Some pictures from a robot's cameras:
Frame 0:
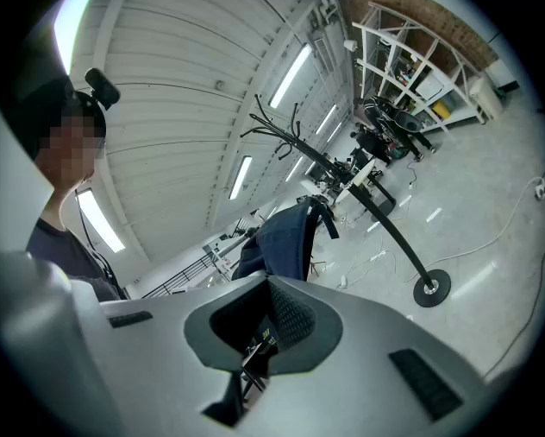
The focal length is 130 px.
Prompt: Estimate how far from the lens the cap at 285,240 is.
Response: 0.14 m or so.

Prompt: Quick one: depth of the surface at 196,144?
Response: Approximately 1.63 m.

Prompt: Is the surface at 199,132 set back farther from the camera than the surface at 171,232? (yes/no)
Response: no

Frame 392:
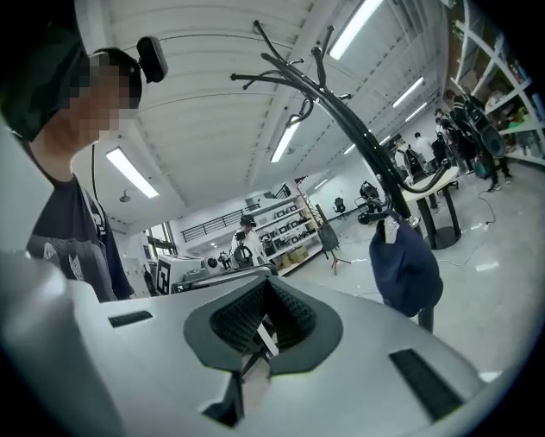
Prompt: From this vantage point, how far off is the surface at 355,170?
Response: That's 3.89 m.

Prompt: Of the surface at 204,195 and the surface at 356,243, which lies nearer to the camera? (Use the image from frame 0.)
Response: Pretty sure it's the surface at 356,243.

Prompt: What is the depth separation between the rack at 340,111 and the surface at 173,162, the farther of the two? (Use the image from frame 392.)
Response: Just about 1.55 m.

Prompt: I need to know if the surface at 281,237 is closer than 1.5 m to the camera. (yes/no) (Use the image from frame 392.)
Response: no

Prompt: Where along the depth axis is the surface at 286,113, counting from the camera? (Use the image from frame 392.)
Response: 1.89 m.

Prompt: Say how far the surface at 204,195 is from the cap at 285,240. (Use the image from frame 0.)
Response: Estimated: 2.99 m.

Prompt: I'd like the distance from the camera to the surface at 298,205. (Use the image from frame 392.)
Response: It's roughly 3.66 m from the lens.

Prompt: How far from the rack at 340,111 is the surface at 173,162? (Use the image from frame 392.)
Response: Close to 2.50 m.

